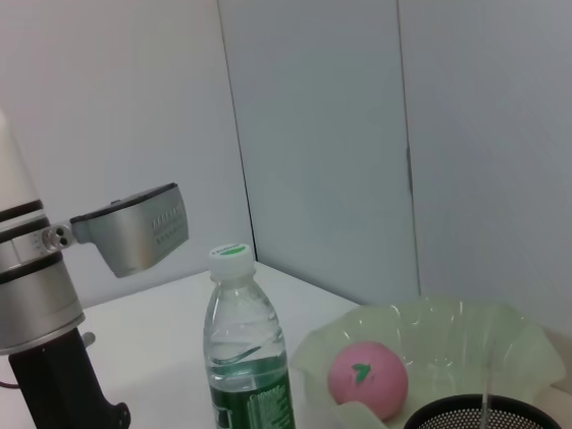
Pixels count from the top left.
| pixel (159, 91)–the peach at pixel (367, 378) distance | 54.7 cm |
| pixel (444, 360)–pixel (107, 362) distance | 36.9 cm |
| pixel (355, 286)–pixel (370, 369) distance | 26.7 cm |
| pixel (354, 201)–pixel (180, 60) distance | 34.9 cm |
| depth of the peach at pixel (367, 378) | 49.7 cm |
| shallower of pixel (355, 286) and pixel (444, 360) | Pixel (444, 360) |
